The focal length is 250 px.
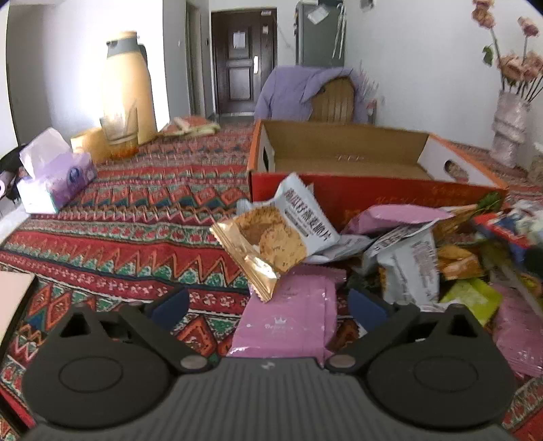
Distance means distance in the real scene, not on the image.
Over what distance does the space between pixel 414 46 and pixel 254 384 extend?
180.2cm

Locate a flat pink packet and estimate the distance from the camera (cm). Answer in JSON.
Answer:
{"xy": [288, 322], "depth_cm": 15.1}

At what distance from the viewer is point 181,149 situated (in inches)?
19.85

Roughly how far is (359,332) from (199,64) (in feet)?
13.886

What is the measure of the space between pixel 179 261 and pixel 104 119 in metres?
0.403

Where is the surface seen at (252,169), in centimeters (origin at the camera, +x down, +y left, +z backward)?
(-5.0, 1.5, -22.0)

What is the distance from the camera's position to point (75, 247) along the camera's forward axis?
23.9cm

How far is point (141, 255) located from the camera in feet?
0.763

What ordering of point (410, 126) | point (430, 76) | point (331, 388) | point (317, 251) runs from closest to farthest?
point (331, 388), point (317, 251), point (430, 76), point (410, 126)

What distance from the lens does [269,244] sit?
17.5 centimetres

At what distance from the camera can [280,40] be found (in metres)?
3.664

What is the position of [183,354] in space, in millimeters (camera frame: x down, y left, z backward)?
(36, 24, -61)

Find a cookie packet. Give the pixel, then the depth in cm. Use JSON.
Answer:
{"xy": [275, 233], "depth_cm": 18.1}

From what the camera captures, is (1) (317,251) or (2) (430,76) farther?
(2) (430,76)

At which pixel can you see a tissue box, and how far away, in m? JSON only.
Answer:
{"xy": [54, 176], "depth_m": 0.291}

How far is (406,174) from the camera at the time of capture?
394mm

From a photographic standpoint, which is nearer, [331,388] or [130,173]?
[331,388]

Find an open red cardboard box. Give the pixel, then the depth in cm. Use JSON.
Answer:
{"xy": [339, 196], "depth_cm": 22.4}

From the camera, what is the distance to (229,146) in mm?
502

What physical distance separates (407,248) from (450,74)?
4.334ft

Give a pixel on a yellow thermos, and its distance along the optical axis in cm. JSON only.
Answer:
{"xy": [127, 88], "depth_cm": 47.6}

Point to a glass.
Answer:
(118,135)

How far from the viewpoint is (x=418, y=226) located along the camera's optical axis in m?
0.164
